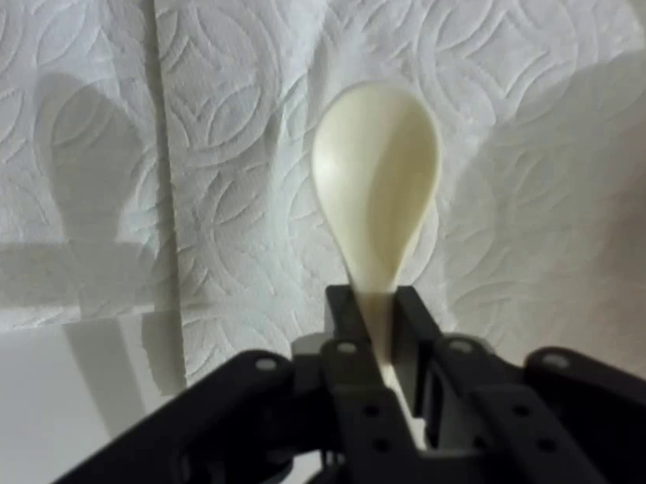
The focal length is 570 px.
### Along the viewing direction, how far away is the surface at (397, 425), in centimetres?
Close to 9.5 centimetres.

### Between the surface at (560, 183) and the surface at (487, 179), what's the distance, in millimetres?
24 millimetres or so.

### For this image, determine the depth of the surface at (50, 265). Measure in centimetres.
Maybe 19.4 centimetres.

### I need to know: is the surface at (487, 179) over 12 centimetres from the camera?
yes

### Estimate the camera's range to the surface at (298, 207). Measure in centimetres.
19.4 centimetres from the camera.

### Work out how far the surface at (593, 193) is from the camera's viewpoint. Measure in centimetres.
Around 20.1 centimetres.

